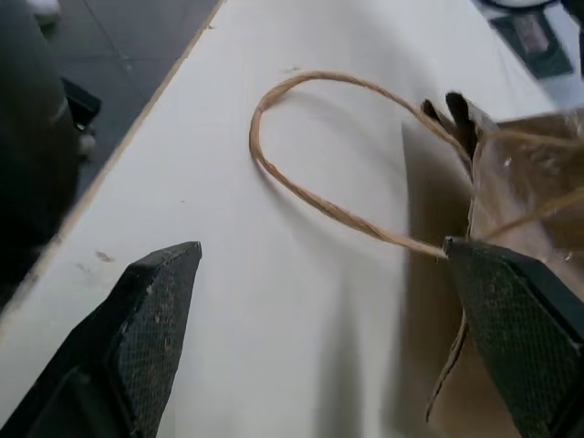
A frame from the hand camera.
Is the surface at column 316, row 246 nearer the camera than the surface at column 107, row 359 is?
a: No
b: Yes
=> a
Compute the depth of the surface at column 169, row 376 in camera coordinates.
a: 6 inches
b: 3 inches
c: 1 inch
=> b
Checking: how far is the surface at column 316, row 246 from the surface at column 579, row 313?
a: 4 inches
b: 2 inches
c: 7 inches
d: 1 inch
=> a
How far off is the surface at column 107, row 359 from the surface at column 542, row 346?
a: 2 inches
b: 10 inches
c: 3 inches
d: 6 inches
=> c
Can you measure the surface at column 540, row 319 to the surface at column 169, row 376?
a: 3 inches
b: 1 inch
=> a
